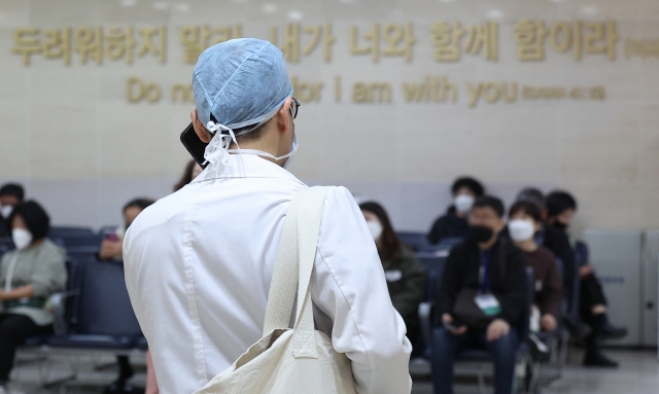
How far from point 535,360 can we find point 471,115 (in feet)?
13.7

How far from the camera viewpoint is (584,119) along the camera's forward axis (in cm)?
934

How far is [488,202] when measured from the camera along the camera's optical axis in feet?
19.5

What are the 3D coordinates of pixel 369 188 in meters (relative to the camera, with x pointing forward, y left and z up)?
(9.65, -0.46, 0.10)

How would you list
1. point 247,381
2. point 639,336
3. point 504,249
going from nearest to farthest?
point 247,381
point 504,249
point 639,336

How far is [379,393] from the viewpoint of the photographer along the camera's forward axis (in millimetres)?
1487

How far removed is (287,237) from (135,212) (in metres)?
5.20

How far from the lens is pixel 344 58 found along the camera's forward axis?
9641mm

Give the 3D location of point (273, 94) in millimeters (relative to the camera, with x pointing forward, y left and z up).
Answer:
(1648, 112, 205)

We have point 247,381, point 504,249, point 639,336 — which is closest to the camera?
point 247,381

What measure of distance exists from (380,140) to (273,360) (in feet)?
27.2

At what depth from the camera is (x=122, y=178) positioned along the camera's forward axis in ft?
32.6

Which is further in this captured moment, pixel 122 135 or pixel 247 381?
pixel 122 135

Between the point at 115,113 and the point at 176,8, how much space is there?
146cm

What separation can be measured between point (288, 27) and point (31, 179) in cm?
364

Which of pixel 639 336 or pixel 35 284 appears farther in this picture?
pixel 639 336

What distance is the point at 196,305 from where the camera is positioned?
155 centimetres

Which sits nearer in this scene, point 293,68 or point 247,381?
point 247,381

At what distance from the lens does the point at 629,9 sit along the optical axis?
9203mm

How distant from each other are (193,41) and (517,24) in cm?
377

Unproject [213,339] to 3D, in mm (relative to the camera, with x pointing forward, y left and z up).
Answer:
(1559, 219, -270)

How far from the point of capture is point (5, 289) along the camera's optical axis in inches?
256

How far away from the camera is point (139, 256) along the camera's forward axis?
1.62 m
